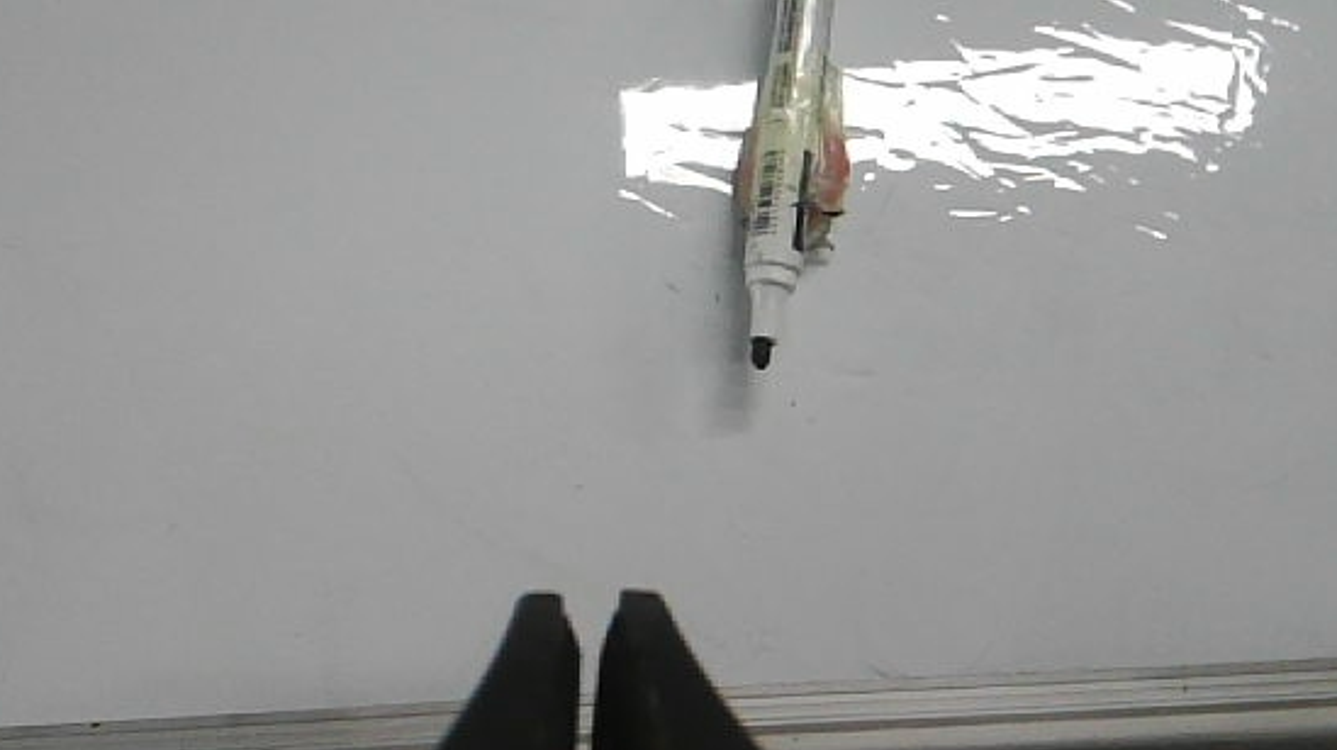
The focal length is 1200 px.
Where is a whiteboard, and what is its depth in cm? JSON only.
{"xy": [276, 312], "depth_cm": 31.3}
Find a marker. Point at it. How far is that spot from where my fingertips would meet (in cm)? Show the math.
Where the fingertips would meet: pixel (584, 679), depth ~ 11.6 cm
Marker: pixel (785, 144), depth ~ 30.1 cm
Forward = object depth - fingertip depth = 30.1 - 11.6 = 18.5 cm
Right of the fingertips ~ 5.0 cm
Down from the fingertips ~ -8.1 cm
Straight-line distance = sqrt(forward**2 + right**2 + down**2) = sqrt(18.5**2 + 5.0**2 + (-8.1)**2) = 20.8 cm
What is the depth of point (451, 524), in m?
0.298
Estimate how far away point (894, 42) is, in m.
0.340
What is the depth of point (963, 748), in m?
0.281
